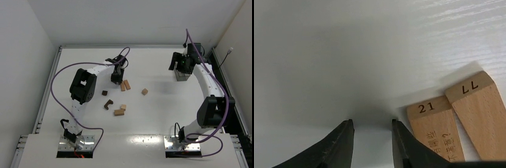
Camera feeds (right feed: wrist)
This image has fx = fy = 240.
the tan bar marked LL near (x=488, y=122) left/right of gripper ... right
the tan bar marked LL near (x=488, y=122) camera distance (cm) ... 13.4
